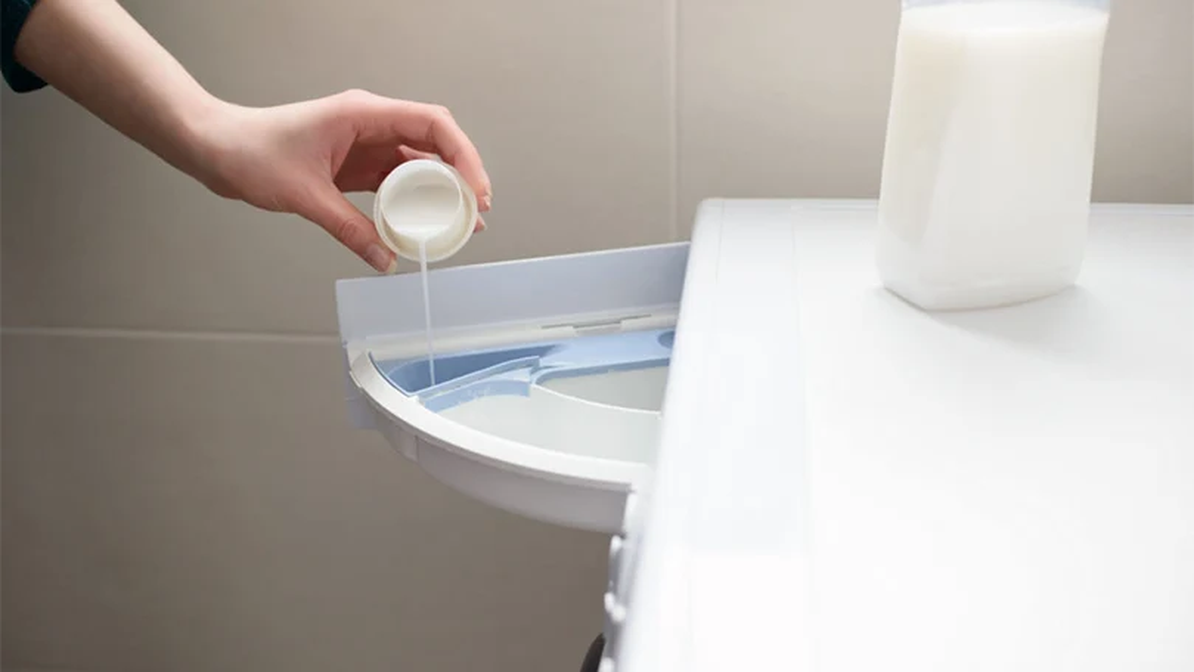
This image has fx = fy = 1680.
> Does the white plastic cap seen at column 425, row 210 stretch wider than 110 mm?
No
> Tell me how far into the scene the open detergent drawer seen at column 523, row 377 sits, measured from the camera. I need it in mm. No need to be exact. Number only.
737
